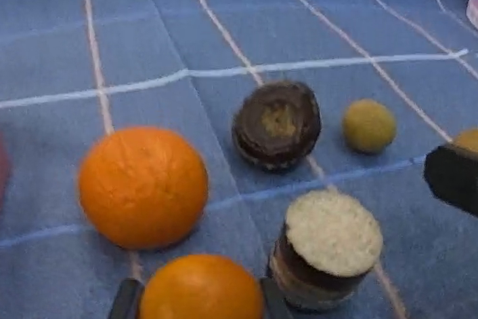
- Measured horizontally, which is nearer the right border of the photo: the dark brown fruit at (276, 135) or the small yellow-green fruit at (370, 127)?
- the small yellow-green fruit
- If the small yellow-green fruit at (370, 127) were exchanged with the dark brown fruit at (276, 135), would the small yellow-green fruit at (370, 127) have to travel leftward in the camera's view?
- yes
